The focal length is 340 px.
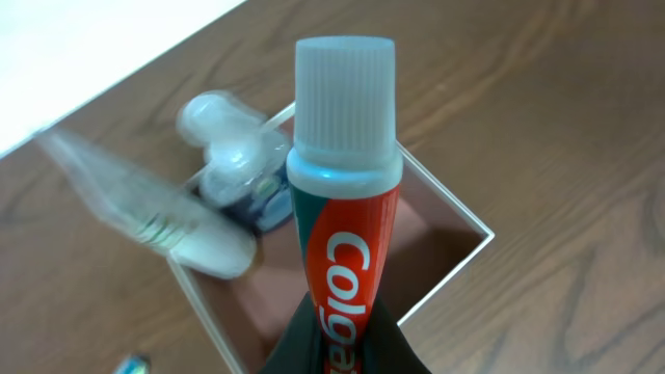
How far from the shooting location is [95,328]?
33.5 centimetres

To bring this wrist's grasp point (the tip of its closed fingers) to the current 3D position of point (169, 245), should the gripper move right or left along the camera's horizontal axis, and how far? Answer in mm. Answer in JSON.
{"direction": "left", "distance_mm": 95}

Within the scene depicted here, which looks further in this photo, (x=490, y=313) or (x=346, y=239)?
(x=490, y=313)

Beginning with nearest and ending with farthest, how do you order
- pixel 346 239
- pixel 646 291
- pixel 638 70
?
pixel 346 239 < pixel 646 291 < pixel 638 70

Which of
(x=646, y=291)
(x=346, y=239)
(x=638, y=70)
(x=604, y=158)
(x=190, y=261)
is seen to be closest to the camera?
(x=346, y=239)

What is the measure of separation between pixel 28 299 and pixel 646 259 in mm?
606

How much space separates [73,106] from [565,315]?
2.013 feet

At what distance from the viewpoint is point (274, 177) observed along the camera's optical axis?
0.270 meters

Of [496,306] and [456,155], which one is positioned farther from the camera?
[456,155]

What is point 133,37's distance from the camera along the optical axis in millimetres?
436

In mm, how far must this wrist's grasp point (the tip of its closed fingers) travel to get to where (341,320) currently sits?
28

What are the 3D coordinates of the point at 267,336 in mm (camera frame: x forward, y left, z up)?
(307, 61, -136)

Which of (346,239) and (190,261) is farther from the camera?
(190,261)

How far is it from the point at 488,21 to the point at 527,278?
315mm

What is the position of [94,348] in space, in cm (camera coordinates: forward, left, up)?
(32.7, 23.6, -15.8)

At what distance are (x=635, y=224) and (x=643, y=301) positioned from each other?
68 mm

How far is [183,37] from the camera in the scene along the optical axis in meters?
0.479

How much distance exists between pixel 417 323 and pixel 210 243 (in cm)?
18.9

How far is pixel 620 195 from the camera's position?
0.315 metres

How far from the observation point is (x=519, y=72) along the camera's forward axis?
38.4cm

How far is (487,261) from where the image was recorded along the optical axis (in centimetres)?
30.9

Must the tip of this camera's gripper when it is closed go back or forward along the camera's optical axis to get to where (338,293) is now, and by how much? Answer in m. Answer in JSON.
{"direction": "back", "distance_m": 0.029}

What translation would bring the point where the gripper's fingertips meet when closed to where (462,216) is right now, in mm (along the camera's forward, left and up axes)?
(145, -92, 13)

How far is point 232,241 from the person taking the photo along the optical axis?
265 mm

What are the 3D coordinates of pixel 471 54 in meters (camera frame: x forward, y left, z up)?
(0.404, -0.164, 0.160)

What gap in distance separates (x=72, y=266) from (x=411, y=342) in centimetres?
36.5

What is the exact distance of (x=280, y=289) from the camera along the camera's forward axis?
0.322m
